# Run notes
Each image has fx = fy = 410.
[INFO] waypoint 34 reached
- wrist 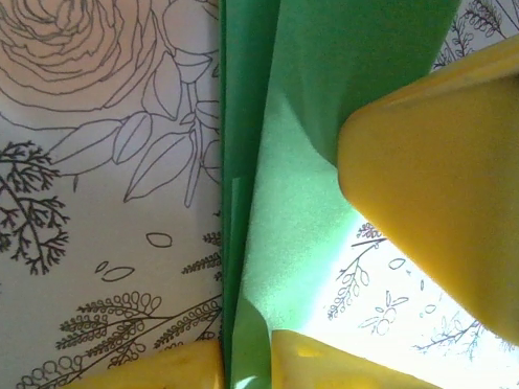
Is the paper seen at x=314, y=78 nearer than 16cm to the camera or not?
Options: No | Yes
Yes
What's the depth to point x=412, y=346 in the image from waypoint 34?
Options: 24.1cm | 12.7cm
12.7cm
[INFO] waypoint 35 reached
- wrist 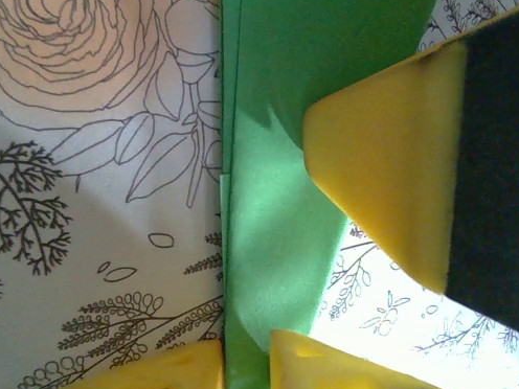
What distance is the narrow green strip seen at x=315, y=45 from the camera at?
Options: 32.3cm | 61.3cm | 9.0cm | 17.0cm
9.0cm
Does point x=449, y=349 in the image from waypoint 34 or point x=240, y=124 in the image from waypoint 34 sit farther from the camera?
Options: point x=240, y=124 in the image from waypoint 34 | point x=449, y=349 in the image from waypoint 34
point x=449, y=349 in the image from waypoint 34
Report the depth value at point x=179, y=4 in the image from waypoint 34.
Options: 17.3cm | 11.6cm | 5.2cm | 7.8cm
7.8cm
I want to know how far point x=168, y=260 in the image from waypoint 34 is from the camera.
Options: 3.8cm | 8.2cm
8.2cm
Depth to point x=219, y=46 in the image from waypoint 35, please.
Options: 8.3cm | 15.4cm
8.3cm
